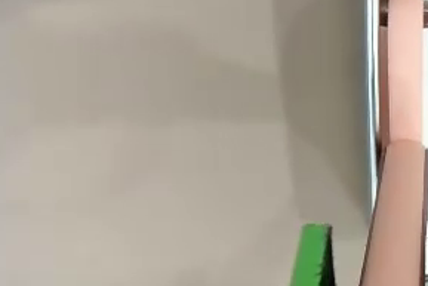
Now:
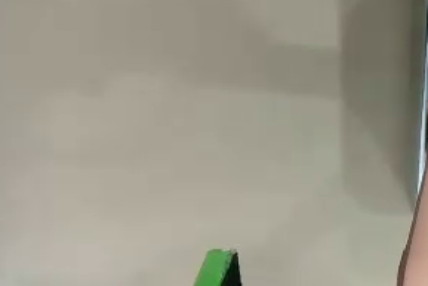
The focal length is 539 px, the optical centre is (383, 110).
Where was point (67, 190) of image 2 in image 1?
[7, 238]
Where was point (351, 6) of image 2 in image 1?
[287, 21]
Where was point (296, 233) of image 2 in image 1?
[251, 267]
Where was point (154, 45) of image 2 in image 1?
[78, 79]
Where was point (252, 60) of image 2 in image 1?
[183, 87]
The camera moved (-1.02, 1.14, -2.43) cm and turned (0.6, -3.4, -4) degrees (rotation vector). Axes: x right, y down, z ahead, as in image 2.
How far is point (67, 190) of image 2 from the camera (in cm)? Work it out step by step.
Match in image 1: (7, 238)
Lens distortion: too large to triangulate
Estimated depth ≈ 26.2 cm
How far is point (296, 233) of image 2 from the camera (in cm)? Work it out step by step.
Match in image 1: (251, 267)
Lens distortion: too large to triangulate
Estimated depth ≈ 30.3 cm
